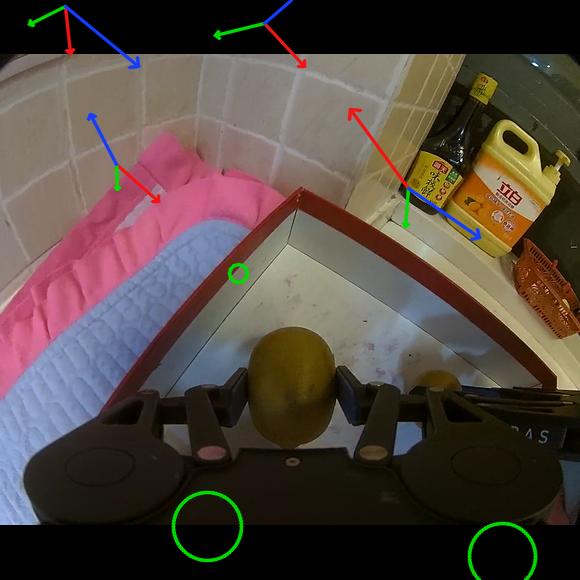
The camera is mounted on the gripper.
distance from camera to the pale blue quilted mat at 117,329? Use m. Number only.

0.191

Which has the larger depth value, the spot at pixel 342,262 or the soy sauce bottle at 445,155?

soy sauce bottle at 445,155

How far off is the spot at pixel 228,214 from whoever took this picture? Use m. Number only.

0.242

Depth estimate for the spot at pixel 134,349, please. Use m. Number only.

0.186

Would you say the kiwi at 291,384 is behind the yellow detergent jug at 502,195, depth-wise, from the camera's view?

no

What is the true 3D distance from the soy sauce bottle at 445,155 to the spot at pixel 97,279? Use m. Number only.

0.469

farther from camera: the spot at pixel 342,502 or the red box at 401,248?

red box at 401,248

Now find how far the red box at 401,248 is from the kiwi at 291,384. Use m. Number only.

0.129

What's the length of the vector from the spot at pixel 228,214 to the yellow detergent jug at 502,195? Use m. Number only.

0.405

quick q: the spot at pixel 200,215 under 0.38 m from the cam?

yes

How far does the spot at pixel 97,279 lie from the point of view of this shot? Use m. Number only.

0.199

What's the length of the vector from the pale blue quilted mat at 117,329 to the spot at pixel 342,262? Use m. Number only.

0.197

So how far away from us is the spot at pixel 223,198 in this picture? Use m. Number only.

0.241

